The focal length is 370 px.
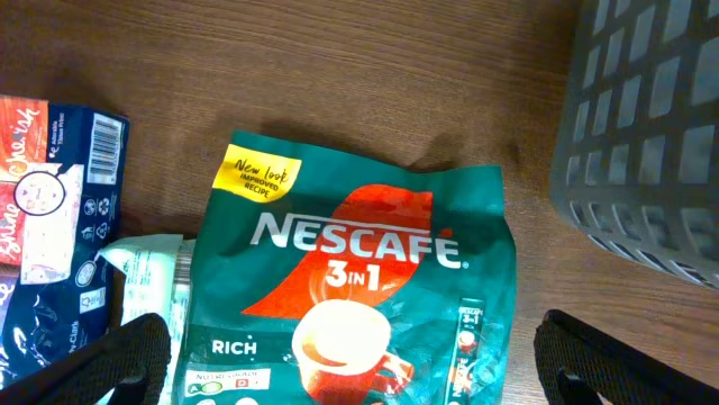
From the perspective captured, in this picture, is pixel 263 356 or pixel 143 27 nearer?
pixel 263 356

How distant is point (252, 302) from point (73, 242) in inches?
4.87

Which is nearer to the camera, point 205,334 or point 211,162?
point 205,334

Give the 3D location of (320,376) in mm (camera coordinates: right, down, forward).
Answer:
(-24, 106, 222)

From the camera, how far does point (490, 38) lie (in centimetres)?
28.2

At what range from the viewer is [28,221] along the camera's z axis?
0.710 feet

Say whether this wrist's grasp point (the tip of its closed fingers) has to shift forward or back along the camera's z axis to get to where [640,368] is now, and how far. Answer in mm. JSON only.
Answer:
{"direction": "back", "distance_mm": 30}

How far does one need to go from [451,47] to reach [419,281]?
183 mm

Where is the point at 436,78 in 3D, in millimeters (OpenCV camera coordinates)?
(59, -97, 281)

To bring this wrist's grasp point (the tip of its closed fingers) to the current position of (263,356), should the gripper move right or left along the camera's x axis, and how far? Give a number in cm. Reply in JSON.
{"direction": "left", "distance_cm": 5.6}

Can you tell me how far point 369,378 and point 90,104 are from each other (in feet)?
0.926

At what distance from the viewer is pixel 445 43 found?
0.281 meters

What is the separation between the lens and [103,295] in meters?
0.261

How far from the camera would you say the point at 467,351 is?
0.214 meters

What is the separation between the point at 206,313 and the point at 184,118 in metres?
0.151

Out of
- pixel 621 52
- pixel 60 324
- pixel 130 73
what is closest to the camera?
pixel 621 52

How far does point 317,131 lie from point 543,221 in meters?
0.190

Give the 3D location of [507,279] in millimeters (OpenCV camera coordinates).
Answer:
(89, 46, 220)

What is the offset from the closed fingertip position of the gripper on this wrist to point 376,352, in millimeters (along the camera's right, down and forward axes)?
(11, 56, 124)

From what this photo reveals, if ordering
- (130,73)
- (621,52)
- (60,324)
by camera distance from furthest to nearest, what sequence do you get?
(130,73) → (60,324) → (621,52)

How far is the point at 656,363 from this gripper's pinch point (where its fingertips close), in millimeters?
63

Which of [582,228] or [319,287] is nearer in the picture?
[319,287]

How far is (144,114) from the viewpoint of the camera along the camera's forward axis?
27.5cm

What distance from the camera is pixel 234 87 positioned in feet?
0.908

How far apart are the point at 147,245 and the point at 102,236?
3.6 cm

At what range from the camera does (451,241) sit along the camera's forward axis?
0.748 ft

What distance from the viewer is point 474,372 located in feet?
0.706
